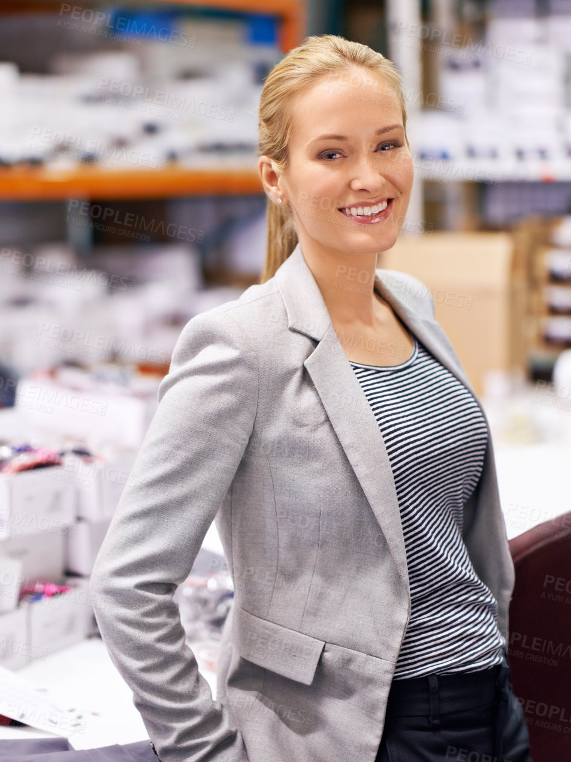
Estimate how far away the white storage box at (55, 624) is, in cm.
161.5
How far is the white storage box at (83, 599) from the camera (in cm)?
166.7
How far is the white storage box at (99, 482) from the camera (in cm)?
168.4
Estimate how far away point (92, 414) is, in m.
1.971
